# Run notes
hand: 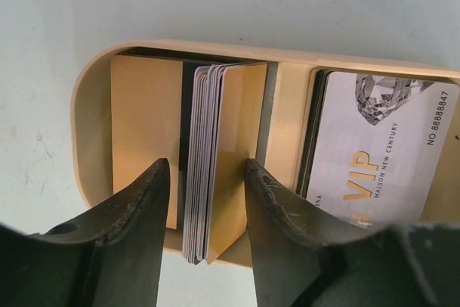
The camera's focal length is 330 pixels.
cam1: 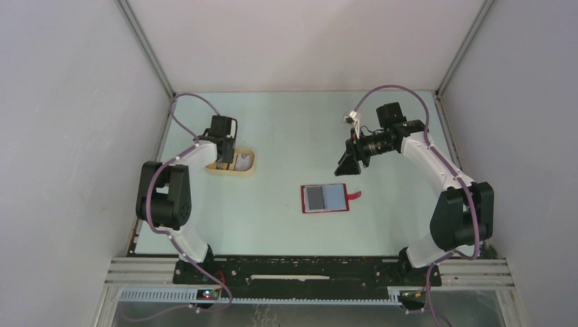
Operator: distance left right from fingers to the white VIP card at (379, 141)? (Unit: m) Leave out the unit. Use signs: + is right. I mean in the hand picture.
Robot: 0.081
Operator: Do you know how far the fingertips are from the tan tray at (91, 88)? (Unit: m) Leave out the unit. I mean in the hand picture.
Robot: 0.066
